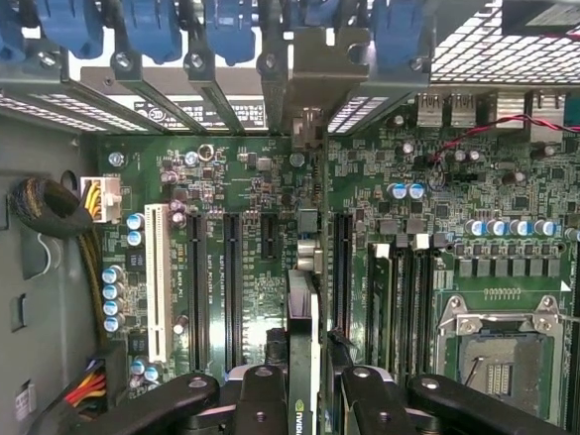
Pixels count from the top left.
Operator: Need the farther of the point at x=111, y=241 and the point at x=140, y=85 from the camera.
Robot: The point at x=111, y=241
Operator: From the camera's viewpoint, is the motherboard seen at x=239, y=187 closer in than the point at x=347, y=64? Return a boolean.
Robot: False
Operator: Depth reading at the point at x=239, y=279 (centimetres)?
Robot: Approximately 22.1 centimetres
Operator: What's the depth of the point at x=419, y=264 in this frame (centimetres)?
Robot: Approximately 22.1 centimetres
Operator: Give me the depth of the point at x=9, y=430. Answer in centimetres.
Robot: Approximately 15.5 centimetres
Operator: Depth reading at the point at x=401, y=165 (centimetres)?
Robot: Approximately 21.9 centimetres
